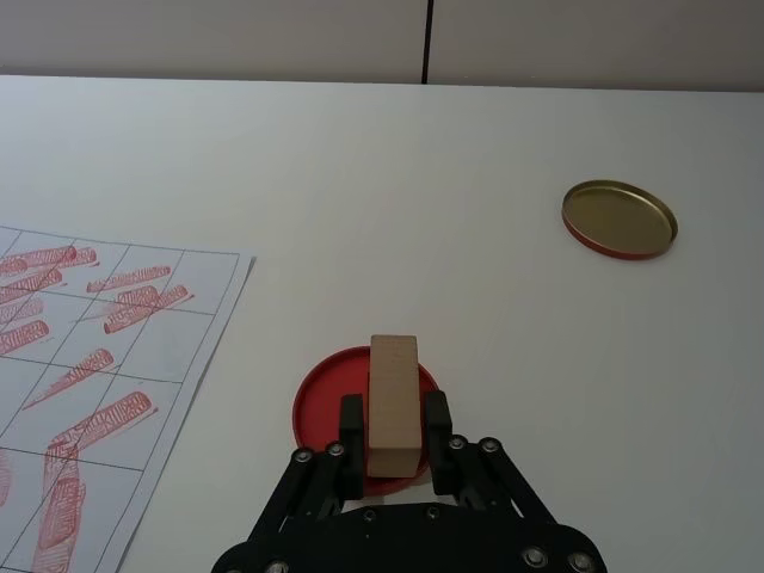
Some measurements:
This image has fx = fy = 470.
- I want to know how far the brass-coloured lid near (617, 217) is from the camera.
(A) 54.0 centimeters
(B) 29.1 centimeters
(C) 15.6 centimeters
- B
- I want to know how far the worktop near (359, 179) is from the camera.
(A) 48.2 centimeters
(B) 31.1 centimeters
- B
- I want to know how far the stamp near (394, 400) is from the camera.
(A) 30.9 centimeters
(B) 16.4 centimeters
- B
- How wide is the stamp near (394, 400), for grasping purposes?
(A) 1.8 centimeters
(B) 3.0 centimeters
- A
- So how long's the stamp near (394, 400)?
(A) 2.7 centimeters
(B) 5.0 centimeters
- B
